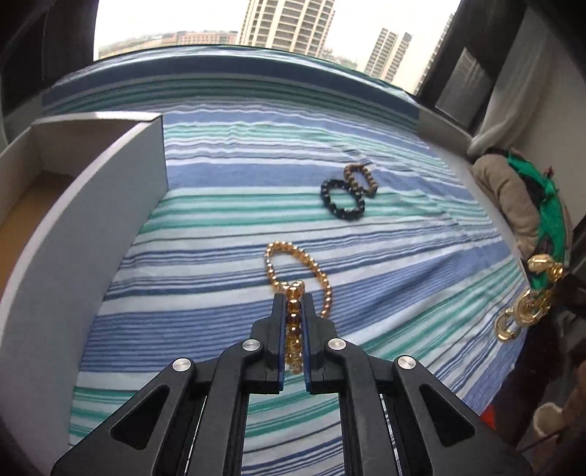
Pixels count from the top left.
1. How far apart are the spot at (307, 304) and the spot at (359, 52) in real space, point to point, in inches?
32.4 inches
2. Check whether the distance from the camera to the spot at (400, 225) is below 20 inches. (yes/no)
yes
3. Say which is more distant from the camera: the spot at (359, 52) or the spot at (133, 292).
the spot at (359, 52)
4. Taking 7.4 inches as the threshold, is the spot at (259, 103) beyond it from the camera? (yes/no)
yes
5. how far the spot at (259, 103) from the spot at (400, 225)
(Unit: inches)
15.3 inches
